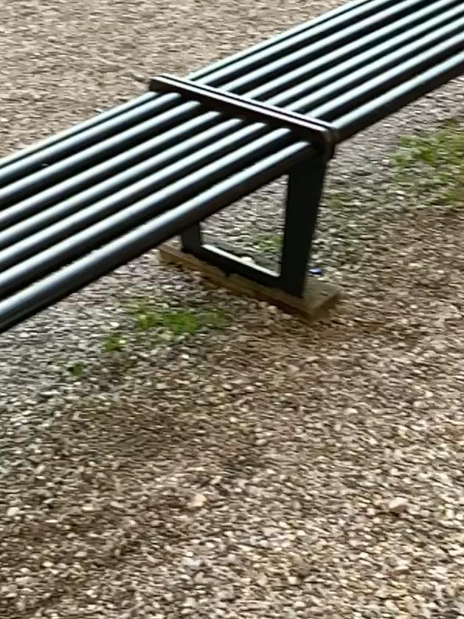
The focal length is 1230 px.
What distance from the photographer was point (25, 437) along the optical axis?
8.36ft

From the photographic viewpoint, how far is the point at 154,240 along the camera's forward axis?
2431 mm

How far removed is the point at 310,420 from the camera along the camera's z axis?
2591mm

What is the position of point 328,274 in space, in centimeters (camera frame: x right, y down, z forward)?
(24, -9, 307)

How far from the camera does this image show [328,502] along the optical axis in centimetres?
237

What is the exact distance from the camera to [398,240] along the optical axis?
10.6ft

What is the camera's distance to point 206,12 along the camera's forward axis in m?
4.70

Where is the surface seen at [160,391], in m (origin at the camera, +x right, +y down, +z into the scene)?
(-0.16, 0.18, 2.69)

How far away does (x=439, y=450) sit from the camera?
2.49 metres

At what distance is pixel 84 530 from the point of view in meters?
2.31

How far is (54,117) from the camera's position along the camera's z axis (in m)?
4.05
